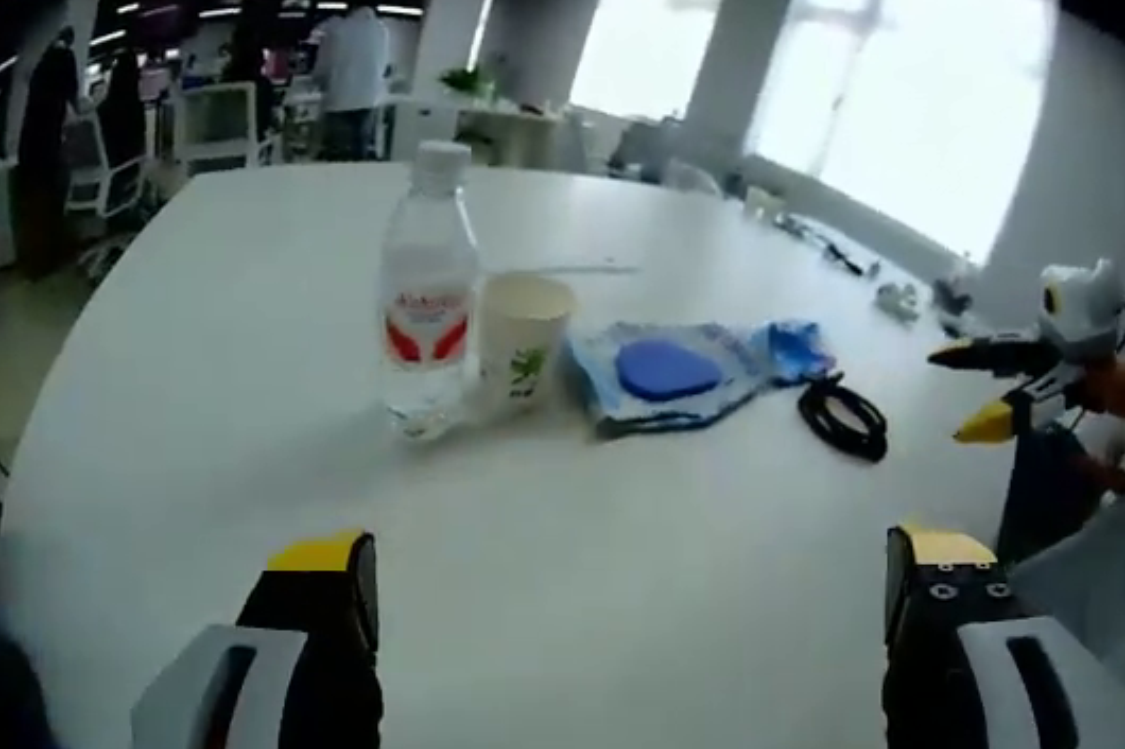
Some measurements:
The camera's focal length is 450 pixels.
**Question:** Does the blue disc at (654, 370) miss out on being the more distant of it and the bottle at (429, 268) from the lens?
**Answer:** No

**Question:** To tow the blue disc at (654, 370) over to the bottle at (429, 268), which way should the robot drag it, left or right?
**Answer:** Left

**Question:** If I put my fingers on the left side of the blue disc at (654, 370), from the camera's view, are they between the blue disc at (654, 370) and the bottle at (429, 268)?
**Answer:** Yes

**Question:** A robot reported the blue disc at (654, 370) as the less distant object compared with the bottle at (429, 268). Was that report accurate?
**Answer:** No

